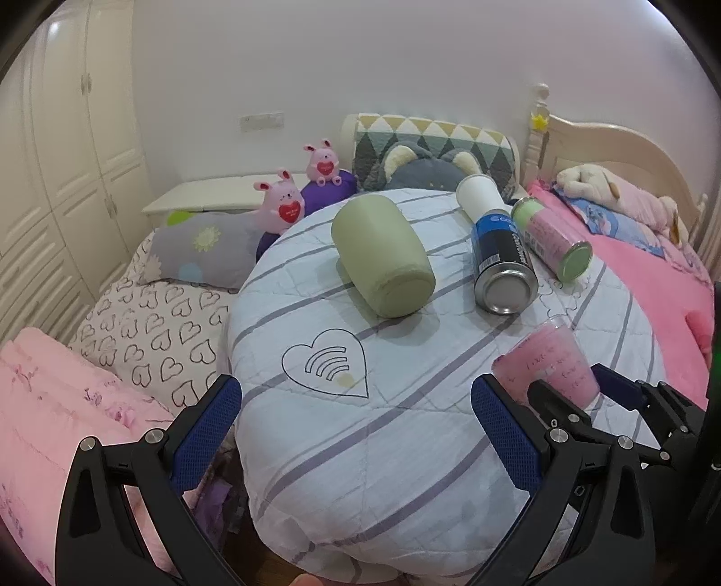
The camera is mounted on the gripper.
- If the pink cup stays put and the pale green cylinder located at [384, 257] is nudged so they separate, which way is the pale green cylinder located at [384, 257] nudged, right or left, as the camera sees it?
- Left.
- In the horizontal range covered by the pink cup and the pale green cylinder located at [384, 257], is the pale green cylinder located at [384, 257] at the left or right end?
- Left.
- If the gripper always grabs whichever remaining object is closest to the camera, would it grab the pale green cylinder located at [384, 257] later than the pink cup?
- Yes.
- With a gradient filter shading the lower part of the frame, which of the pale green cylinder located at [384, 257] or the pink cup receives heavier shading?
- The pink cup.
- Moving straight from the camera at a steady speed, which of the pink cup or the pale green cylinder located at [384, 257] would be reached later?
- The pale green cylinder.
